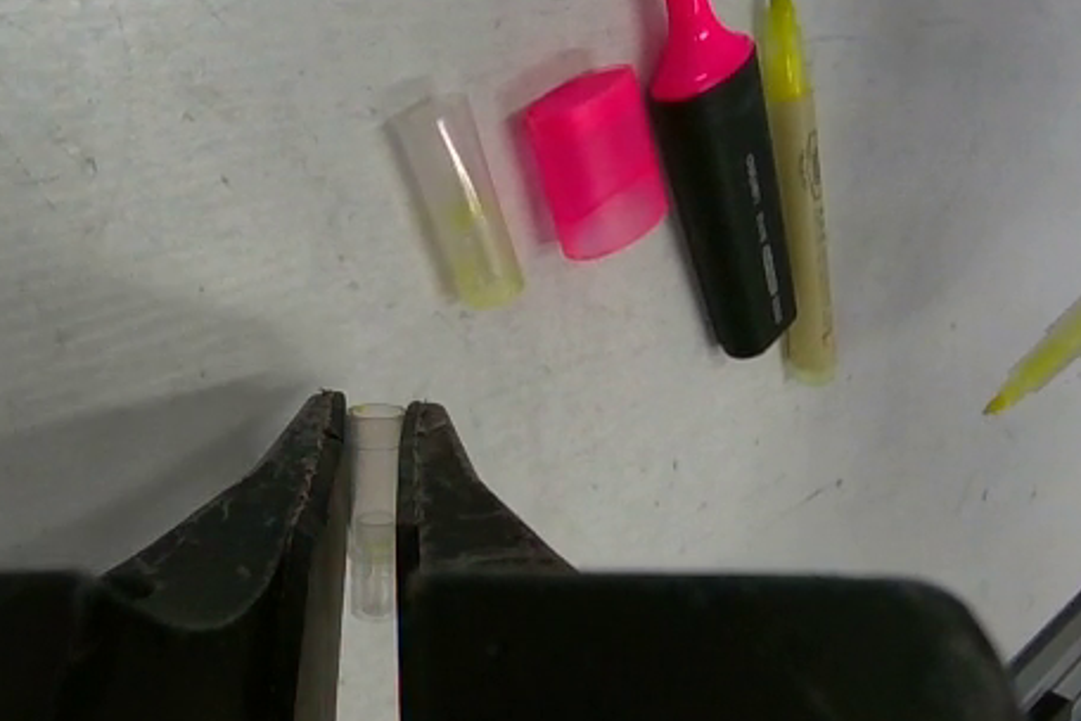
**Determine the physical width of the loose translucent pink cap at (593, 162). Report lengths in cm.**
2.4 centimetres

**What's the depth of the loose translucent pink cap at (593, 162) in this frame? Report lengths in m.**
0.176 metres

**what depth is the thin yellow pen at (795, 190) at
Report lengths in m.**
0.224 metres

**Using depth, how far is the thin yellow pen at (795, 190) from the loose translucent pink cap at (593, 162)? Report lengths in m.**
0.075 metres

